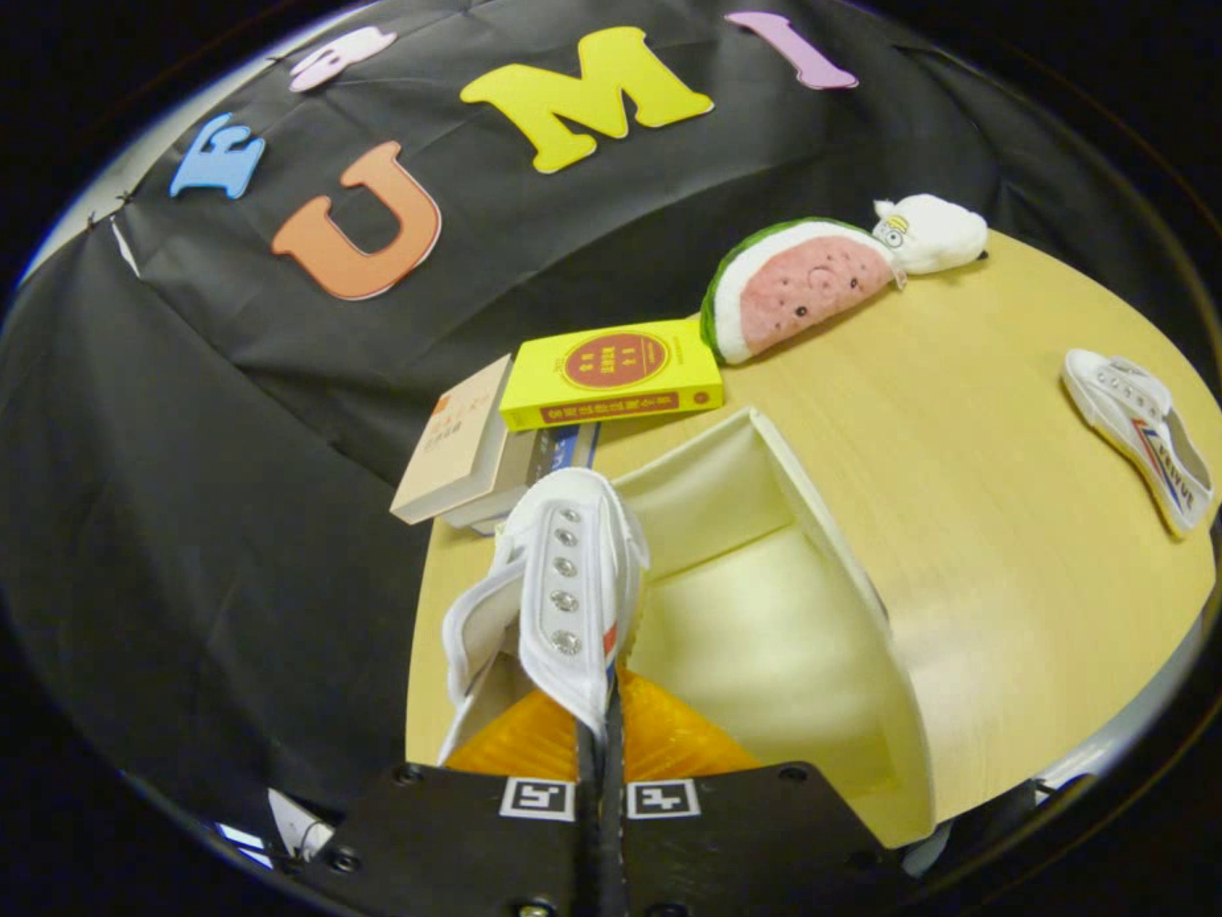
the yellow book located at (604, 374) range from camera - 49.9 centimeters
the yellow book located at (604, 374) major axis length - 26.0 centimeters
